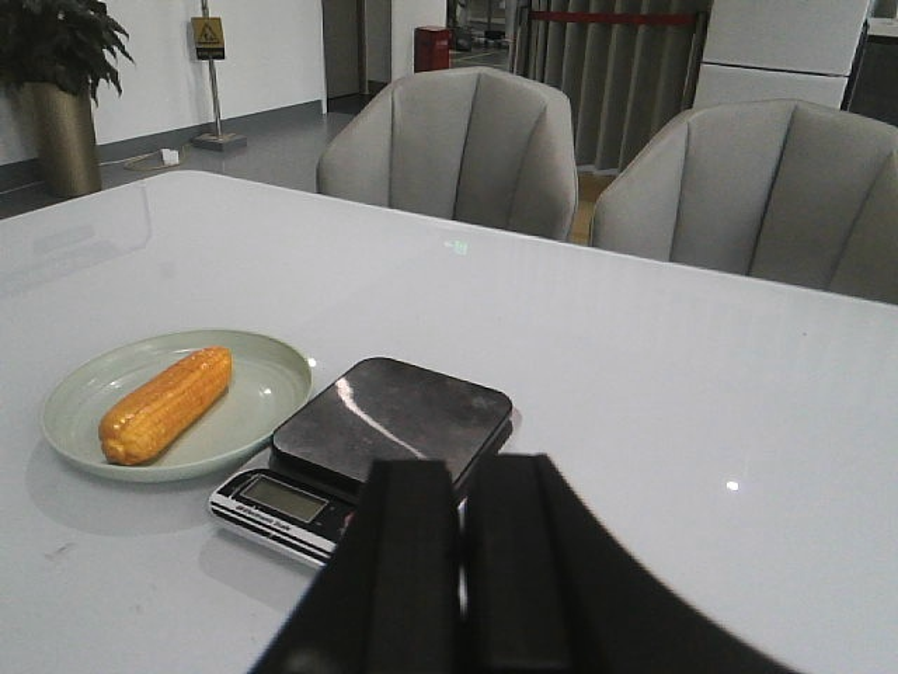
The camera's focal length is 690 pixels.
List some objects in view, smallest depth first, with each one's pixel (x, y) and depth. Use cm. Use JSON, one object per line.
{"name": "black digital scale", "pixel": [296, 497], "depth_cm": 44.1}
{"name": "orange corn cob", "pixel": [142, 424], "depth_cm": 47.8}
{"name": "light green plate", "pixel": [272, 379], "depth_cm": 58.8}
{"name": "gray chair", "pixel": [806, 194], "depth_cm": 105.3}
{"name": "gray chair", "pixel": [493, 148], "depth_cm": 124.3}

